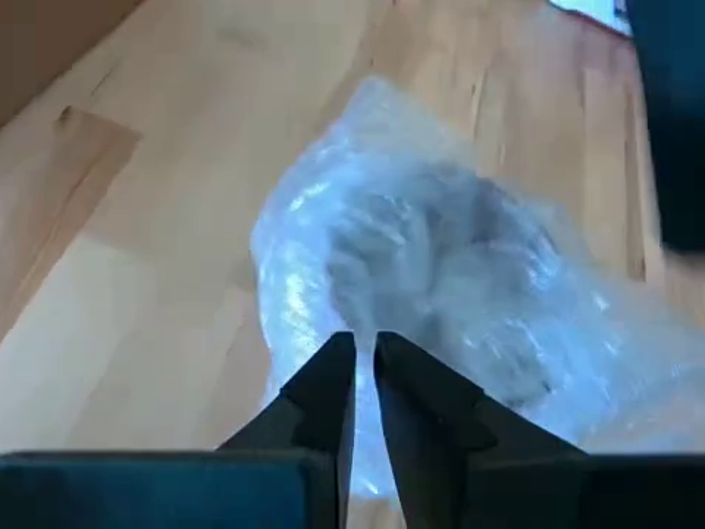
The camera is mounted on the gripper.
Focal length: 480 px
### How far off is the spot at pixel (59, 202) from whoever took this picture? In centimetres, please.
Approximately 23.2 centimetres.

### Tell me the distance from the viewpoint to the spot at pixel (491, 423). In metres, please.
Approximately 0.065 metres.

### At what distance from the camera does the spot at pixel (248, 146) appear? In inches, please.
Approximately 11.1 inches.

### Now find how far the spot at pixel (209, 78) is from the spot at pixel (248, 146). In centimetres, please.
Approximately 5.9 centimetres.

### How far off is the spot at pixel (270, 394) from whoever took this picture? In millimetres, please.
Approximately 216 millimetres.

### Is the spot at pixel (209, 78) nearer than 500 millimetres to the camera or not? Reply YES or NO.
YES.

